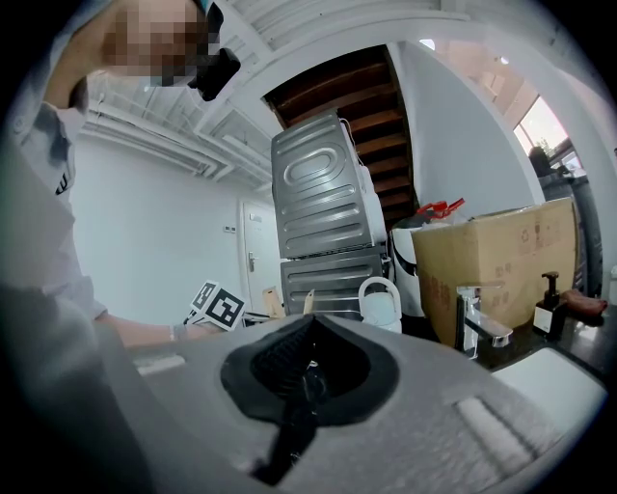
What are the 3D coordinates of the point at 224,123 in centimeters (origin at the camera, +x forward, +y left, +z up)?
(131.6, 108.0, 144.9)

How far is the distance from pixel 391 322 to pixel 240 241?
2.369 metres

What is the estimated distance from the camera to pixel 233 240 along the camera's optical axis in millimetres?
2105

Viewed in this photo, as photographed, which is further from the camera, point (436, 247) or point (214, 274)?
point (214, 274)

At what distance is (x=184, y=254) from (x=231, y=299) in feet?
6.029

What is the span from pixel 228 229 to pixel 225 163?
95.6 cm

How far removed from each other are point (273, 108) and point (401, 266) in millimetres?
1986

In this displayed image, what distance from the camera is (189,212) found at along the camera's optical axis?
1529 millimetres

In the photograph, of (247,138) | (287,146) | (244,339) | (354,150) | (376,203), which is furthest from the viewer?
(247,138)

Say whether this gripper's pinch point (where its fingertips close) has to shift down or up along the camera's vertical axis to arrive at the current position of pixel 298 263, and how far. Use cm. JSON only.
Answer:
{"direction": "down", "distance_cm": 5.7}

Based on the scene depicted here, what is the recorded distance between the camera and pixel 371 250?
0.576m

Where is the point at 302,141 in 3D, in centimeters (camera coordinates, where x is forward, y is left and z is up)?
(75.8, 6.2, 59.3)

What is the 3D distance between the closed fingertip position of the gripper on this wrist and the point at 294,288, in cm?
64.8

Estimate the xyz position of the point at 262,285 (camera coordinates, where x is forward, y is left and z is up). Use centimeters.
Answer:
(245.5, 89.0, -77.0)

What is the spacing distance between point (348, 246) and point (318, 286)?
23.2 centimetres

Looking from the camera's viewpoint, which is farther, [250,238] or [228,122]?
[250,238]

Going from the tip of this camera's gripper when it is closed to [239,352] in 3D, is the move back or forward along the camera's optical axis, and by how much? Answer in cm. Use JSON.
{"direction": "back", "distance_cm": 5.3}

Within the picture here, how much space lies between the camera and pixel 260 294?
7.785 ft

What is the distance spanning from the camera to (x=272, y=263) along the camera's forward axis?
277.9 cm

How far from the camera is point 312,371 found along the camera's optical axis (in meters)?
0.295

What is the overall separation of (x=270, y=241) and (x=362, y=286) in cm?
272.0

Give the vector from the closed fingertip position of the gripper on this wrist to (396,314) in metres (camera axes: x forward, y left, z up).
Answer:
(0.135, -0.169, -0.086)

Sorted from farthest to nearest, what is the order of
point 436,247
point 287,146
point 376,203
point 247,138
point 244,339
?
point 247,138, point 287,146, point 376,203, point 436,247, point 244,339

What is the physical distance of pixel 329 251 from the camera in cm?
65.7

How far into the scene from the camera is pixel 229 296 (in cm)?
22.9

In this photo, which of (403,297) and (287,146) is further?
(403,297)

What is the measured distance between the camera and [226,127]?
1.389 metres
